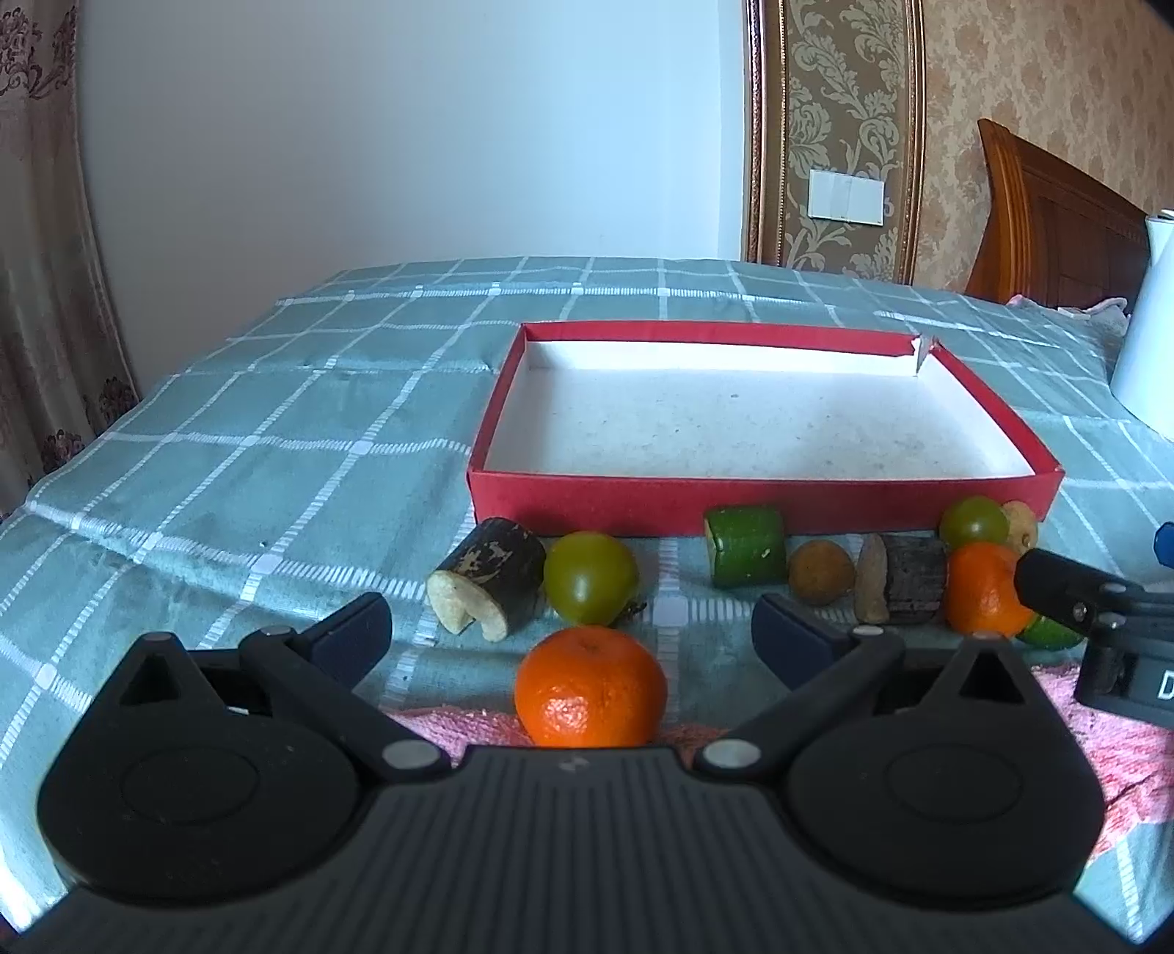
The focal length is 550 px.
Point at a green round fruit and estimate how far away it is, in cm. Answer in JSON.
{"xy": [588, 574], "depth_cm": 18.3}
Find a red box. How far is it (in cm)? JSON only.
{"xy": [853, 432], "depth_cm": 30.6}
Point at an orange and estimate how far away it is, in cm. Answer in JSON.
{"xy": [588, 687], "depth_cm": 13.4}
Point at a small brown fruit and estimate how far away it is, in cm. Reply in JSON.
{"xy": [821, 571], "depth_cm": 18.8}
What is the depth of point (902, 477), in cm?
26.6
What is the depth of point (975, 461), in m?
0.274
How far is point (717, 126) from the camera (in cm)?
81.2
